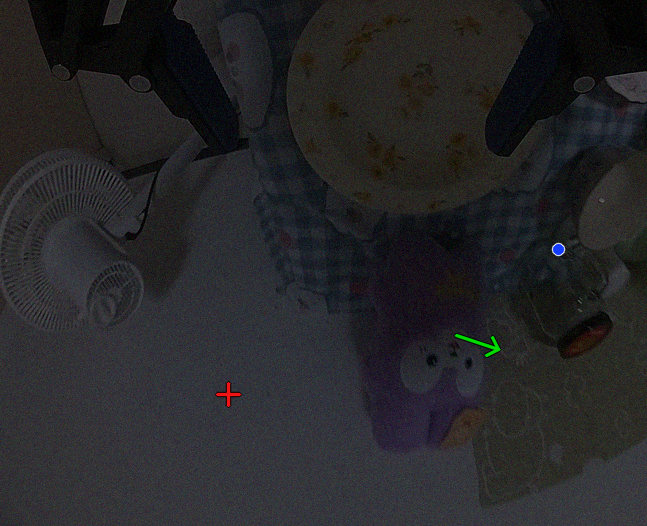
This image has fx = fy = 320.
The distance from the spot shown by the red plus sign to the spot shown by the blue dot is 452 mm.
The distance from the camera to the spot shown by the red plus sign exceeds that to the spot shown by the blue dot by 72 mm.
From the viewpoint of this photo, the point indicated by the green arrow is 348 mm away.
